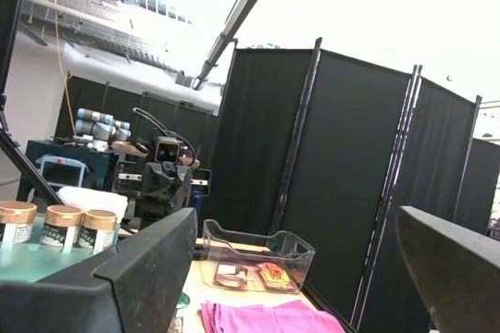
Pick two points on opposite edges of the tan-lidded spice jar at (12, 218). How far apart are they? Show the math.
Actual size ≈ 7.2 cm
Edges: (7, 243), (16, 201)
Size in the image = √((16 − 7)² + (243 − 201)²) = 43 px
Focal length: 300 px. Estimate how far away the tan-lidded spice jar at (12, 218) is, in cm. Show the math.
Distance = focal length × actual size / size in the image = 300 × 7.2 / 43 = 50.2 cm
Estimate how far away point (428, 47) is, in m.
3.21
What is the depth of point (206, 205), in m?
1.75
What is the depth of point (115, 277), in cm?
6.1
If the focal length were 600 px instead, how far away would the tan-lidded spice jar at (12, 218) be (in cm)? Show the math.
Distance = focal length × actual size / size in the image = 600 × 7.2 / 43 = 100.5 cm
